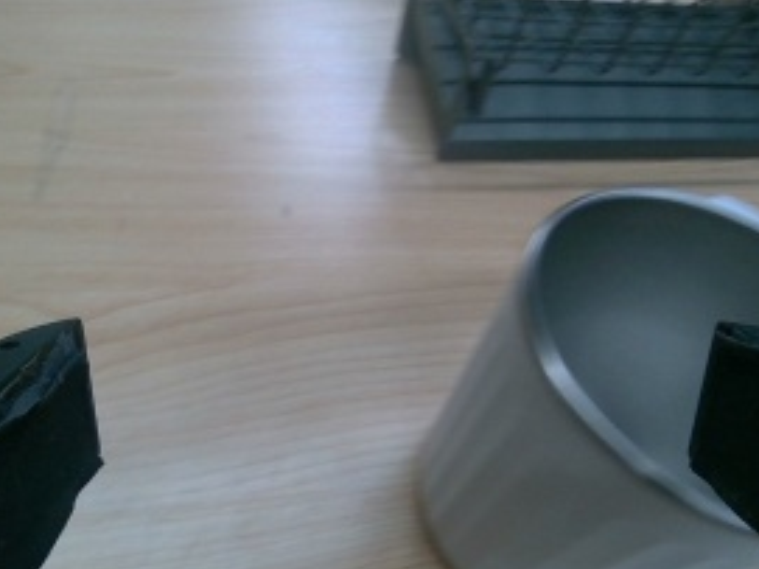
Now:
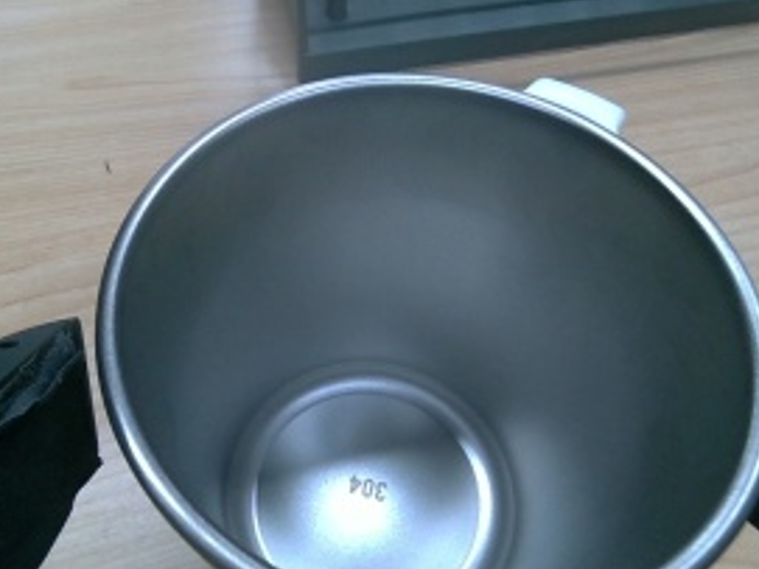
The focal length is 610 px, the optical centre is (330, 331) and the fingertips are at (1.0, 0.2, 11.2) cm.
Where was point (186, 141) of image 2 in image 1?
[349, 197]
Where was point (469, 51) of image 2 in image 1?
[568, 153]
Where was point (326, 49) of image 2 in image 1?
[464, 137]
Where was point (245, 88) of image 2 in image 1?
[390, 158]
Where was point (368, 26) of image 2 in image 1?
[497, 123]
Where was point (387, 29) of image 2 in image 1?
[511, 127]
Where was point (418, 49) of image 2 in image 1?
[532, 146]
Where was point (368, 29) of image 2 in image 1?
[497, 125]
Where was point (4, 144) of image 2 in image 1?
[197, 180]
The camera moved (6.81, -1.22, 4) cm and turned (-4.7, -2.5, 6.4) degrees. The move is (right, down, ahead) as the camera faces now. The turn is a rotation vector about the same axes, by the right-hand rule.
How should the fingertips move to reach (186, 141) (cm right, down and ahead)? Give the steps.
Same point in image 1: (349, 197)
Lens distortion: small
With the camera's turn undone = (349, 197) rotated by (4.7, 2.5, -6.4) degrees = (358, 140)
Parallax in x = 358 - 186 = 172 px
Pixels from centre = 358 - 330 = 28 px
Depth = (focal length · move right - pixels from centre · move ahead) / parallax = (610 · 6.81 - 28 · 4) / 172 = (4154.1 - 112) / 172 = 4042.1 / 172 = 23.5 cm
Right of the camera = (x - centre x) · depth / focal length = (186 - 330) · 23.5 / 610 = -5.5 cm
Down from the camera = (y - centre y) · depth / focal length = (141 - 331) · 23.5 / 610 = -7.3 cm
Offset = (right, down, depth) - fingertips = (-5.5, -7.3, 23.5) - (1.0, 0.2, 11.2) = (-6.5, -7.5, 12.3) cm
Is that point where the fingertips would close? no
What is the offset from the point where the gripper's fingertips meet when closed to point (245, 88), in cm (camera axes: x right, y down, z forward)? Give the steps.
Same point in image 1: (390, 158)
Lens distortion: small
With the camera's turn undone = (390, 158) rotated by (4.7, 2.5, -6.4) degrees = (396, 94)
Parallax in x = 396 - 245 = 151 px
Pixels from centre = 396 - 330 = 66 px
Depth = (focal length · move right - pixels from centre · move ahead) / parallax = (610 · 6.81 - 66 · 4) / 151 = (4154.1 - 264) / 151 = 3890.1 / 151 = 25.8 cm
Right of the camera = (x - centre x) · depth / focal length = (245 - 330) · 25.8 / 610 = -3.6 cm
Down from the camera = (y - centre y) · depth / focal length = (88 - 331) · 25.8 / 610 = -10.3 cm
Offset = (right, down, depth) - fingertips = (-3.6, -10.3, 25.8) - (1.0, 0.2, 11.2) = (-4.6, -10.5, 14.6) cm
Is that point where the fingertips would close? no
